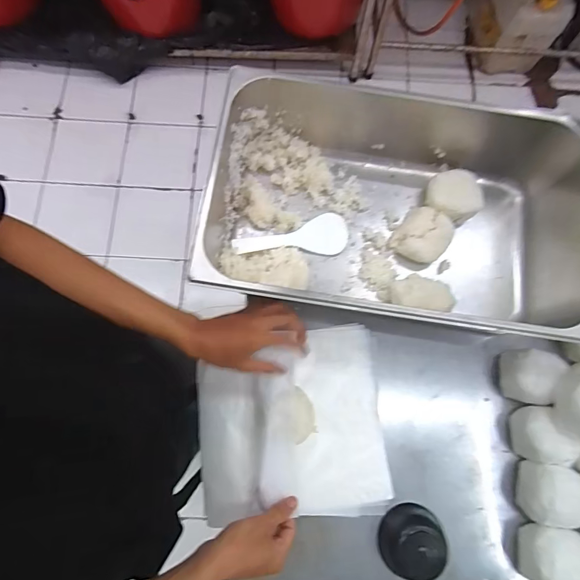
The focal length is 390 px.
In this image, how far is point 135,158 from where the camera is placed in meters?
1.657

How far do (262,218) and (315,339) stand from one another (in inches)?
8.36

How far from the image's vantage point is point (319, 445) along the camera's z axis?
1.879ft

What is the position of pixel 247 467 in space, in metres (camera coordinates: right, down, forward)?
(-0.060, 0.251, 0.550)

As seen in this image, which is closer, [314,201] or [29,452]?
[29,452]

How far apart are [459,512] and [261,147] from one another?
636mm

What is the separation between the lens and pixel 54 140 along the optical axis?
1.663 m

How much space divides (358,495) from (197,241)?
41.4 centimetres

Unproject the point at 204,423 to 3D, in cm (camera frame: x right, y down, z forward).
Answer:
(-12.7, 19.8, 57.8)

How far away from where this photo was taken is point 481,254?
0.680 meters

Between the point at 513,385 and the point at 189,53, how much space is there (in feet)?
5.671

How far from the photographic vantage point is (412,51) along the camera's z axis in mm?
1689

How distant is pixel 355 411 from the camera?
0.592 meters

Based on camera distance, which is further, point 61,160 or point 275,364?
point 61,160

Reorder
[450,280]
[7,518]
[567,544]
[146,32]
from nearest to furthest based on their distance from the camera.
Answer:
[7,518]
[567,544]
[450,280]
[146,32]

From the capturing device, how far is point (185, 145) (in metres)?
1.679

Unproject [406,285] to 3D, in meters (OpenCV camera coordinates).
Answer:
(0.179, -0.007, 0.607)

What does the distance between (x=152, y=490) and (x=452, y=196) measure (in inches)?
23.43

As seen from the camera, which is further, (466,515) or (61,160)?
(61,160)

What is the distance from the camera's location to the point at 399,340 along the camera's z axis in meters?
0.620

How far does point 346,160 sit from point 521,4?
4.759 ft

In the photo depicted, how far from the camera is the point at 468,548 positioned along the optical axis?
1.797ft

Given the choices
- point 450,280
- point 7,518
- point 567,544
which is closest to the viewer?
point 7,518
